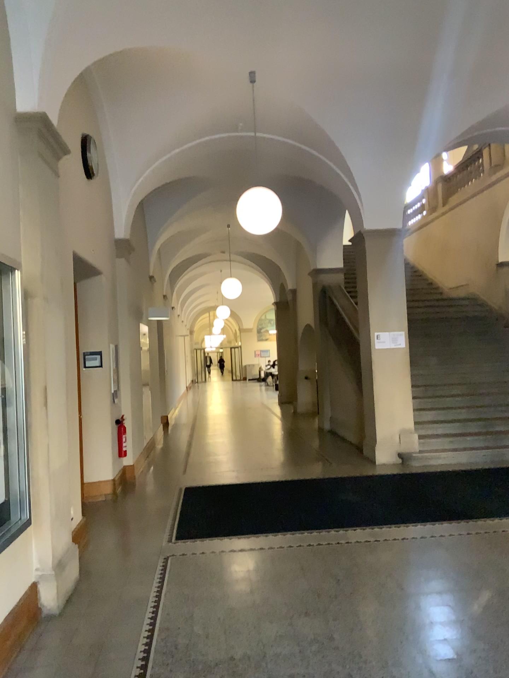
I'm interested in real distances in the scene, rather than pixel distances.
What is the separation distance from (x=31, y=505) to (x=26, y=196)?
1955 millimetres

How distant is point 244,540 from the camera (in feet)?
15.8

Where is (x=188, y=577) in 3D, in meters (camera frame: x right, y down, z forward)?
(-0.47, 1.77, 4.05)

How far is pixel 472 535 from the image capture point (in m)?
4.70

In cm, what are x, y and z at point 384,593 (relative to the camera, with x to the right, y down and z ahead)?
(85, 170, 367)

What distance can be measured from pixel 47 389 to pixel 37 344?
1.16ft

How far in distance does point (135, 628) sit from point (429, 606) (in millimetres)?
1786

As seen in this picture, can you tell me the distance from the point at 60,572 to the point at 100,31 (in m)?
3.96

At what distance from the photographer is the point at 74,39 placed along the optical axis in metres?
4.13

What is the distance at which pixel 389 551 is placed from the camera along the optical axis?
443cm

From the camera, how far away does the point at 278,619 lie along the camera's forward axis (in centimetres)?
337

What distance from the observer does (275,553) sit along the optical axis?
4.49 metres

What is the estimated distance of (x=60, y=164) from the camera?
4.18 metres

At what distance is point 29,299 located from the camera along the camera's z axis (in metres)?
3.55

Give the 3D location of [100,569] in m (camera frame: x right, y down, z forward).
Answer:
(-1.16, 1.81, 4.30)

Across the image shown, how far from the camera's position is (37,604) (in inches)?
139
